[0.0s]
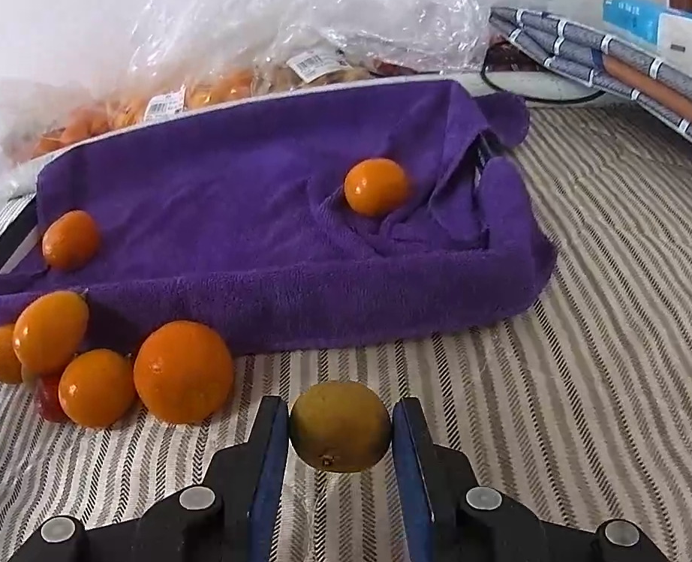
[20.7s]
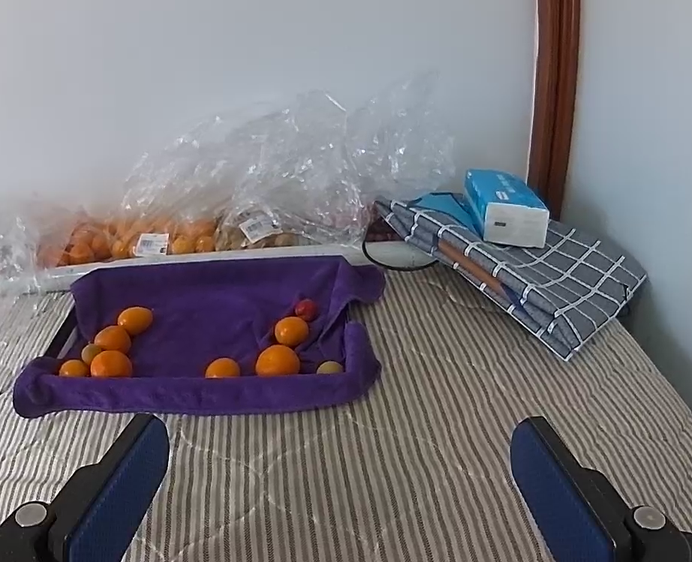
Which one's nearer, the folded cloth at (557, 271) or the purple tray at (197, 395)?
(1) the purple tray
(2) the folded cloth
(1)
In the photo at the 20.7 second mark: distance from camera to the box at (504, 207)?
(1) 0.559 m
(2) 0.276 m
(1)
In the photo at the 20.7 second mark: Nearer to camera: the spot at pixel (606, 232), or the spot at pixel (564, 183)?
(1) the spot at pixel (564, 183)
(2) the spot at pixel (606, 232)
(2)
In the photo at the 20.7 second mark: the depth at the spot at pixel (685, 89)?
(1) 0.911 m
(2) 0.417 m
(2)
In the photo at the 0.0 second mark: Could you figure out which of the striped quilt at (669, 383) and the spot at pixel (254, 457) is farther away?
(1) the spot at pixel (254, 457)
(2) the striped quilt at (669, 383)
(2)
